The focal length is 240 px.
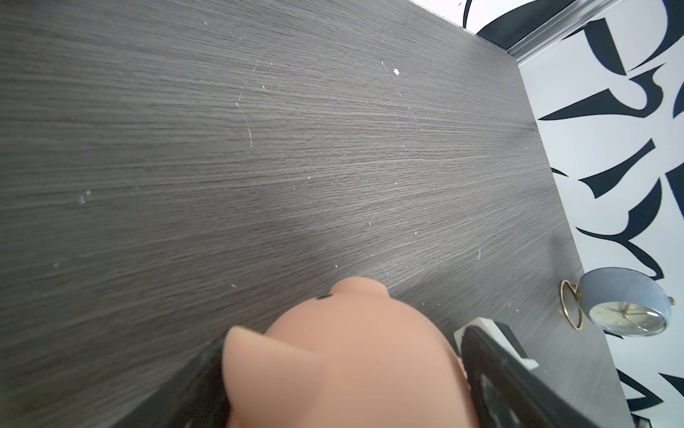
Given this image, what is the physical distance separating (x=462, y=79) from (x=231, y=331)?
1.341 ft

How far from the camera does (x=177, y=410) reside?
0.202ft

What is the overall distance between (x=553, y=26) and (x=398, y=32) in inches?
16.62

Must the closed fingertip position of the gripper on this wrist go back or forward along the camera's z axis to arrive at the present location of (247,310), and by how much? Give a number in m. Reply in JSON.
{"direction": "forward", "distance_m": 0.038}

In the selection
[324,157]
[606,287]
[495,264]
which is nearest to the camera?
[324,157]

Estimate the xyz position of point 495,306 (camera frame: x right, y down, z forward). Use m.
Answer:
(0.165, 0.106, 0.269)

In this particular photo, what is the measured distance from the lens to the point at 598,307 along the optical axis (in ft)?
1.11

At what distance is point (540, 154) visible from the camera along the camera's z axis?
476 mm

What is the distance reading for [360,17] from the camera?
0.25m

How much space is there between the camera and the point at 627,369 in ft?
1.55

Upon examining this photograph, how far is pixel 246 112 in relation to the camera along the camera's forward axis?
158mm

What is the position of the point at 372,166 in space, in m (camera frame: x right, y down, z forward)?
(0.022, -0.032, 0.212)

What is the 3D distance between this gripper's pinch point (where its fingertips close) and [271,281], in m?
0.07

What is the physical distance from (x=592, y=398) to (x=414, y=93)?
0.50m

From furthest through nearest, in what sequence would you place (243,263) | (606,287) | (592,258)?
(592,258) > (606,287) > (243,263)

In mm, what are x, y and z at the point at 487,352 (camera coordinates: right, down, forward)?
(46, 46, 79)

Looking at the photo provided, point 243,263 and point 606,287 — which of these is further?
point 606,287

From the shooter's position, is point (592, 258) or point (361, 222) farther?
point (592, 258)

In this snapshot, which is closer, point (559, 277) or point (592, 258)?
point (559, 277)

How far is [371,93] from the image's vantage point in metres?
0.23

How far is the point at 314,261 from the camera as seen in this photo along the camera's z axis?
0.533 ft

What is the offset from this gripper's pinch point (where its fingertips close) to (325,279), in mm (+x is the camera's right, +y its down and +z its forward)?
(-16, -3, 68)

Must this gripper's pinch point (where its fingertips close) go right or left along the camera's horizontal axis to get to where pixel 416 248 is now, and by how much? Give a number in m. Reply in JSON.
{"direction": "right", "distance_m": 0.062}

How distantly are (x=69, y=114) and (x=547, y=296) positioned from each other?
1.677 feet

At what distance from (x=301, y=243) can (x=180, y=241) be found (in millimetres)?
67

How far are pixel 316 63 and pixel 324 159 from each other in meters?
0.08

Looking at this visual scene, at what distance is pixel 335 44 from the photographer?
8.71 inches
